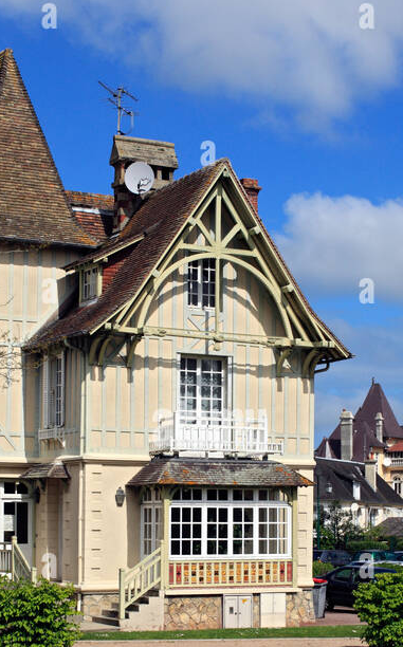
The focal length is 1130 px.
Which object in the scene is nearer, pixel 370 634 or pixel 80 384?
pixel 370 634

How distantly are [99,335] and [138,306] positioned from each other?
1259 mm

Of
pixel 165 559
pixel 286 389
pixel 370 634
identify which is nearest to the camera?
pixel 370 634

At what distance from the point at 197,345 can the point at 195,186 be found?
389 centimetres

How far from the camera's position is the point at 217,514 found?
89.3 ft

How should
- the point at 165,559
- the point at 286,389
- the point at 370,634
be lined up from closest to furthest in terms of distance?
the point at 370,634
the point at 165,559
the point at 286,389

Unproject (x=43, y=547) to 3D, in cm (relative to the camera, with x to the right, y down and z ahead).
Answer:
(-411, 579, 2903)

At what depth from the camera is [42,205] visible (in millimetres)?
30786

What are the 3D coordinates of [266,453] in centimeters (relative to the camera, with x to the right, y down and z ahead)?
(163, 325, 2840)

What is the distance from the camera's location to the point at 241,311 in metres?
29.4

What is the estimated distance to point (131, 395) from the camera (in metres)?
27.7

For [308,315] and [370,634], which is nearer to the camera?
[370,634]

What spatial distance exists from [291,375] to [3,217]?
335 inches

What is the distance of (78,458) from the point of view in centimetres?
2704

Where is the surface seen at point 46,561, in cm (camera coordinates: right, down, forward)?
(-400, 609, 2857)

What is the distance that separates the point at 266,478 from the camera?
27203 millimetres

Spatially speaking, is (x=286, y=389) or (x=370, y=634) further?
(x=286, y=389)

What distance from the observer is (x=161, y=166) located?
3330cm

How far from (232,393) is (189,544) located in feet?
14.1

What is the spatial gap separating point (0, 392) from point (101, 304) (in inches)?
159

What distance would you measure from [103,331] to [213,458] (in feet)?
13.7

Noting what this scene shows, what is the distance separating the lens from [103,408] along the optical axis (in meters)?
27.2

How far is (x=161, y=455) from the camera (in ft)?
90.2
